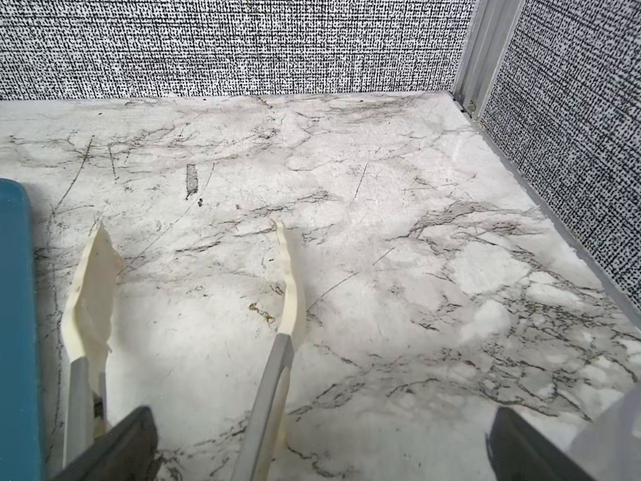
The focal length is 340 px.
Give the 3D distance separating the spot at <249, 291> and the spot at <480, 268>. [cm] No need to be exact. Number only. 16
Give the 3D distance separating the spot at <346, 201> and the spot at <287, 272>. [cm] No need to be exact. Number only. 9
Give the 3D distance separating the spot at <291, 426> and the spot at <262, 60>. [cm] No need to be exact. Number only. 38
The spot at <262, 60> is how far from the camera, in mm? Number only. 408
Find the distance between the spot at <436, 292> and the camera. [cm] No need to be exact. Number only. 22
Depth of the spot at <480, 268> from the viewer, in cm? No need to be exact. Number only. 23
